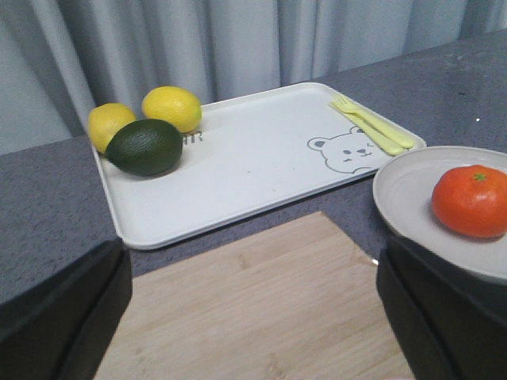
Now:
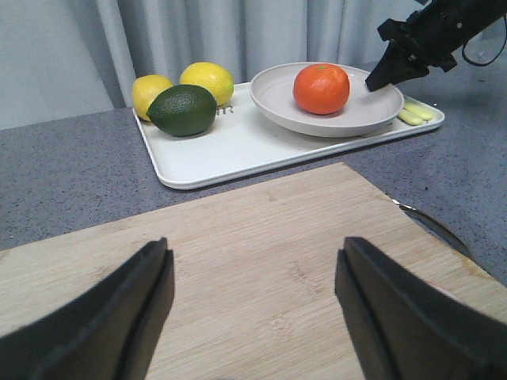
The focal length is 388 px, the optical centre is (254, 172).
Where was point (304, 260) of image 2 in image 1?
[282, 354]
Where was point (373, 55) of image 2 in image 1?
[349, 61]
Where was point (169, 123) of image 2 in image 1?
[131, 164]
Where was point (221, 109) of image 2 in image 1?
[189, 136]
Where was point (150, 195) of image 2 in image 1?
hidden
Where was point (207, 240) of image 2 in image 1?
[174, 328]
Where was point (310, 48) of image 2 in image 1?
[282, 56]
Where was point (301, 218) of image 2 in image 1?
[278, 291]
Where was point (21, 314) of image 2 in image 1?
out of view
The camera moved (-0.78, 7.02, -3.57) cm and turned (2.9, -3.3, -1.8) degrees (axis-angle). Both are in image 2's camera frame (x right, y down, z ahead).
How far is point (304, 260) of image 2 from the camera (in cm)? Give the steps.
Match in image 1: (282, 354)
Lens distortion: small
Corrected for the turn = (282, 354) rotated by (-2.9, 3.3, 1.8) degrees = (299, 381)
Parallax in y = 381 - 260 = 121 px
Pixels from centre = 381 - 172 = 209 px
Depth = (focal length * move down - pixels from centre * move ahead) / parallax = (388 * 7.02 - 209 * (-3.57)) / 121 = (2723.76 - (-746.13)) / 121 = 3469.89 / 121 = 28.7 cm
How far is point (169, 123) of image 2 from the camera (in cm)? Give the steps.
Match in image 1: (131, 164)
Lens distortion: small
Corrected for the turn = (131, 164) rotated by (-2.9, 3.3, 1.8) degrees = (155, 180)
Parallax in y = 180 - 123 = 57 px
Pixels from centre = 180 - 172 = 8 px
Depth = (focal length * move down - pixels from centre * move ahead) / parallax = (388 * 7.02 - 8 * (-3.57)) / 57 = (2723.76 - (-28.56)) / 57 = 2752.32 / 57 = 48.3 cm
